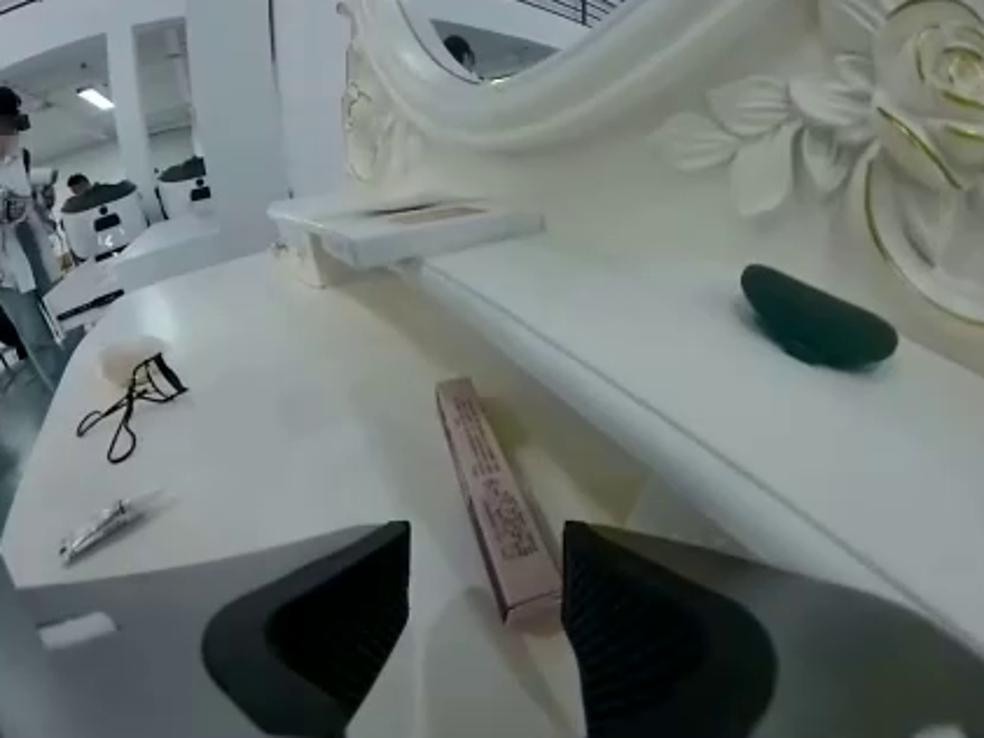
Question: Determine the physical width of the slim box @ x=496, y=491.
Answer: 2.3 cm

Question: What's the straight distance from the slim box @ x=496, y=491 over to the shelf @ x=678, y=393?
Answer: 8.5 cm

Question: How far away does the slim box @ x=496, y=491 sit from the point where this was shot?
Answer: 13.6 cm

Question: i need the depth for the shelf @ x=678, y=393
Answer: 7.7 cm

